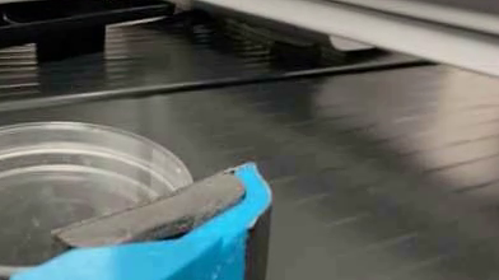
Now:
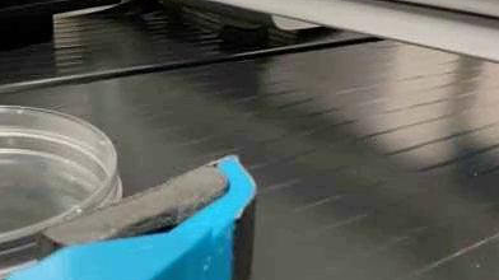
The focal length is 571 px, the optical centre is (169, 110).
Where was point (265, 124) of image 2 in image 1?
[325, 151]
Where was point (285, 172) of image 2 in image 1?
[349, 205]
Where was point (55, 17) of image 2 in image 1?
[107, 27]
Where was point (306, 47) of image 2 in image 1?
[358, 69]
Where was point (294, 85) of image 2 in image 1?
[353, 110]
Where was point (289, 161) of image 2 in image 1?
[353, 193]
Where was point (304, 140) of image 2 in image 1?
[367, 171]
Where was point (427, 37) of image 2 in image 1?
out of view
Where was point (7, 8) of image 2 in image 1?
[64, 17]
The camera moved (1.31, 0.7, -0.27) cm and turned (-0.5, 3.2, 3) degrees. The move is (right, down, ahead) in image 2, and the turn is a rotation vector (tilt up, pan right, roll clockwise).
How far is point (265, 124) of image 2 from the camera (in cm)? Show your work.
In image 1: (325, 151)
Lens distortion: small
With the camera's turn undone = (325, 151) rotated by (0.5, -3.2, -3) degrees = (293, 138)
Shift in x = 293 - 265 = 28 px
Pixels from centre = 293 - 169 = 124 px
Depth = (focal length * move right - pixels from centre * move ahead) / shift = (571 * 1.31 - 124 * (-0.27)) / 28 = (748.01 - (-33.48)) / 28 = 781.49 / 28 = 27.9 cm
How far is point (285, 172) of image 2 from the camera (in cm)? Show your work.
In image 1: (349, 205)
Lens distortion: small
With the camera's turn undone = (349, 205) rotated by (0.5, -3.2, -3) degrees = (319, 190)
Shift in x = 319 - 285 = 34 px
Pixels from centre = 319 - 169 = 150 px
Depth = (focal length * move right - pixels from centre * move ahead) / shift = (571 * 1.31 - 150 * (-0.27)) / 34 = (748.01 - (-40.5)) / 34 = 788.51 / 34 = 23.2 cm
